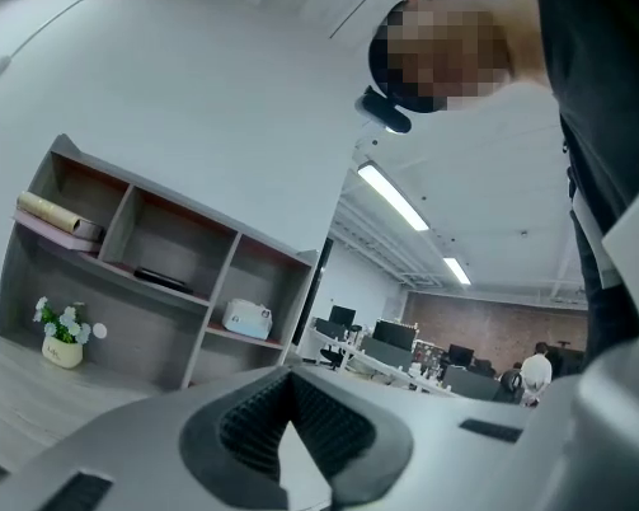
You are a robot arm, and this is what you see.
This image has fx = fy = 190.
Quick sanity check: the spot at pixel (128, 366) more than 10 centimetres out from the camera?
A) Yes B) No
A
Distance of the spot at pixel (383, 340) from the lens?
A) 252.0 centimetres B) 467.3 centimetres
A
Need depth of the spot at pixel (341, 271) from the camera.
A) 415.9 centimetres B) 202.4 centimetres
A
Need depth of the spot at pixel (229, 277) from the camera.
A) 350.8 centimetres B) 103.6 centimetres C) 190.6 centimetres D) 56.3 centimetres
D
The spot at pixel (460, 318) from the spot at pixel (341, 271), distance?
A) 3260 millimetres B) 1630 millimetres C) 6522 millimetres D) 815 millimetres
A
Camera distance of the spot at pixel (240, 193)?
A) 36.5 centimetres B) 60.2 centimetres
B
